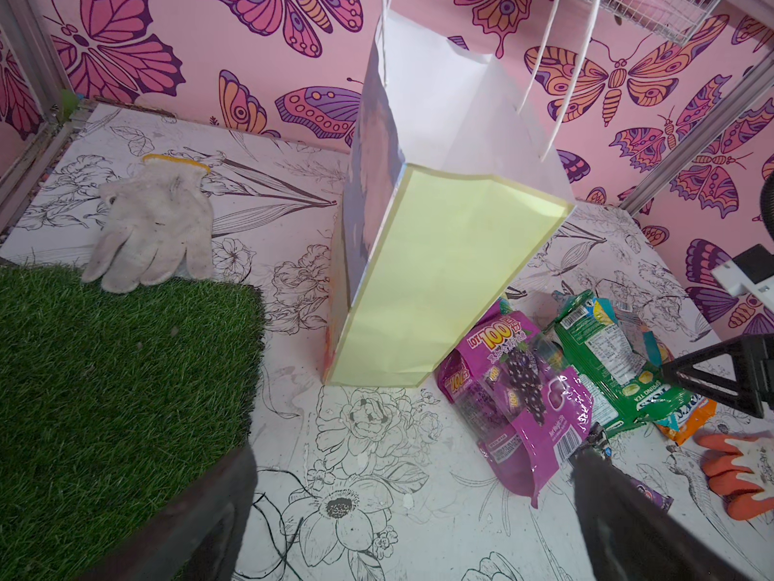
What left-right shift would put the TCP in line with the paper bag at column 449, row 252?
right by 1.0 inches
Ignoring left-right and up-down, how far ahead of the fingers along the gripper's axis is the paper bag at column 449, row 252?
5.2 inches
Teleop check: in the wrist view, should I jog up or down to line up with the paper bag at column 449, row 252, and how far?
up by 0.5 inches
